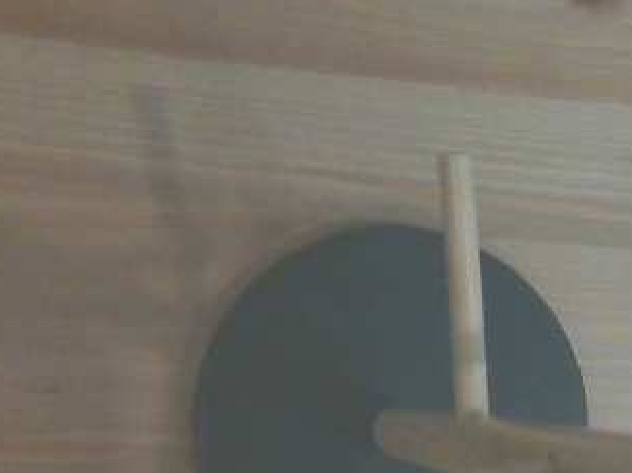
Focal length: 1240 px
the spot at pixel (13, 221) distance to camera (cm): 48
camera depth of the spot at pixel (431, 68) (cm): 51
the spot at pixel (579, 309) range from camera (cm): 51
